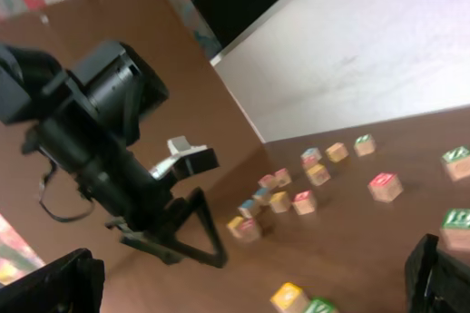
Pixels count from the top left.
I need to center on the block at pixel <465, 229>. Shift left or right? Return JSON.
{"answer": "right"}
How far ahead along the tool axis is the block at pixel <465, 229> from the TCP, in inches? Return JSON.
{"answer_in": 6.9}
